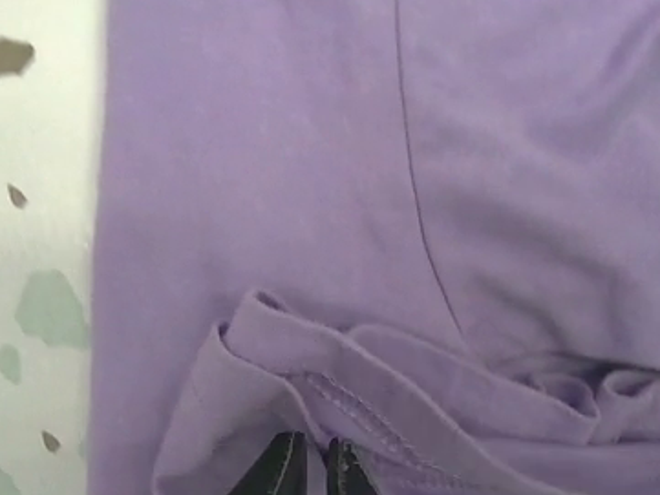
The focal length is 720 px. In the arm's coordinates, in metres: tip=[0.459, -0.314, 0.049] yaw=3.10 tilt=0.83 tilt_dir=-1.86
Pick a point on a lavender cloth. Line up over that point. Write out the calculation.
Lavender cloth: pixel (516, 190)
Where the gripper would land: (294, 431)
Gap right in the picture ≈ 0.055 m
Gap up in the picture ≈ 0.058 m
Picture right, in the arm's axes = (cos(yaw), sin(yaw)) = (cos(3.10), sin(3.10)) = (-0.999, 0.042)
Picture up, in the arm's axes = (-sin(yaw), cos(yaw)) = (-0.042, -0.999)
Move = gap right · picture right + gap up · picture up = 0.055 · (-0.999, 0.042) + 0.058 · (-0.042, -0.999) = (-0.057, -0.056) m
Target = tip + move = (0.459, -0.314) + (-0.057, -0.056) = (0.402, -0.370) m
Distance to move = √((-0.057)² + (-0.056)²) = 0.080 m
Lined up already (within 0.02 m)? 0.080 ≥ 0.02, so no
